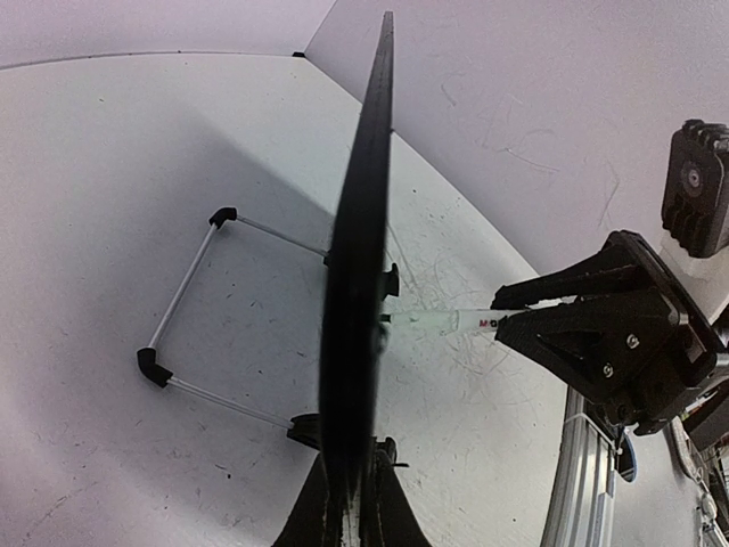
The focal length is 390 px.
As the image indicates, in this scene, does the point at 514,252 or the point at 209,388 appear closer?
the point at 209,388

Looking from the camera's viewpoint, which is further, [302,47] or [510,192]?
[302,47]

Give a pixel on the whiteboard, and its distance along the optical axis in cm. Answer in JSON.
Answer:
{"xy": [262, 302], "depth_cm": 28.1}

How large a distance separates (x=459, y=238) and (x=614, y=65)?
0.397 metres

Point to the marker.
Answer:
(444, 323)

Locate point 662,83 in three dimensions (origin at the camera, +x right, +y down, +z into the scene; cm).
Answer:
(49.3, -29.2, 43.8)

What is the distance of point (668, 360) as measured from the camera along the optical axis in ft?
0.444

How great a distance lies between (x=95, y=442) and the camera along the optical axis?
15.7 centimetres

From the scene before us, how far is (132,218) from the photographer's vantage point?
0.258 m

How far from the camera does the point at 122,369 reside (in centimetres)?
19.1

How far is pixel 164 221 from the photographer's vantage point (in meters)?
0.274

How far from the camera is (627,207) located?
1.766 feet

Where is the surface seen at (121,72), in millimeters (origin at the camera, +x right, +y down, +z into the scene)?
(-271, -225, 357)

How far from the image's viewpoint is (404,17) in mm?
611

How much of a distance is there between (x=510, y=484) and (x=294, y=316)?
9.62 inches

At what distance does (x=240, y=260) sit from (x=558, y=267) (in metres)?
0.570

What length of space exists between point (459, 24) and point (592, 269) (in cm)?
59.5

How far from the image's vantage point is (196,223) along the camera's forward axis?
0.956ft

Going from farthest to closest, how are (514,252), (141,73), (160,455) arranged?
(514,252)
(141,73)
(160,455)
